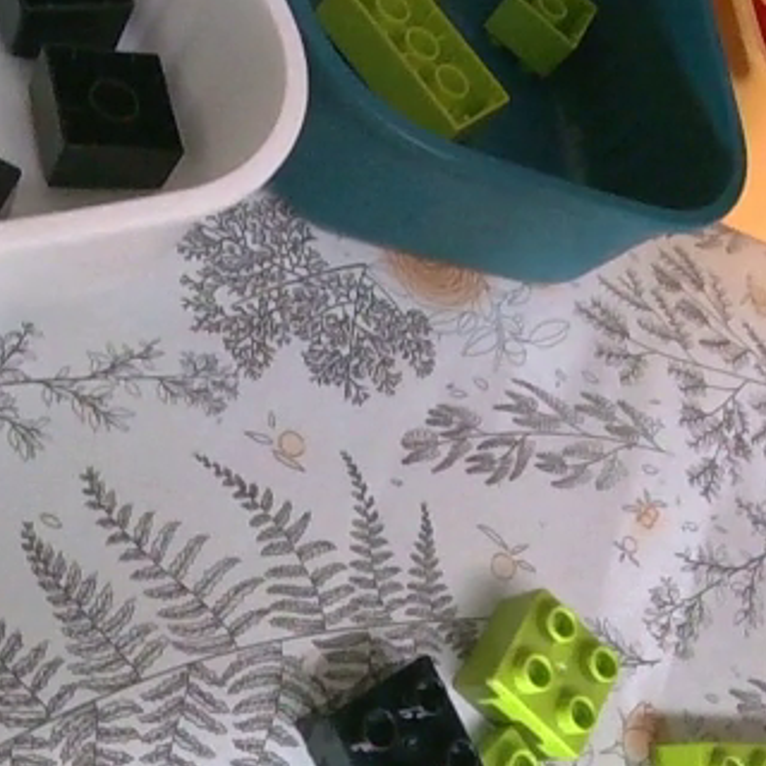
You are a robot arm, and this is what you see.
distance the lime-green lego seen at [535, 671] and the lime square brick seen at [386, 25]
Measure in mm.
206 mm

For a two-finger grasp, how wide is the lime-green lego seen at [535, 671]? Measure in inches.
1.4 in

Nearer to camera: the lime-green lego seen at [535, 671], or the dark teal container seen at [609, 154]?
the lime-green lego

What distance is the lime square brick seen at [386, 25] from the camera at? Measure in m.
0.308 m

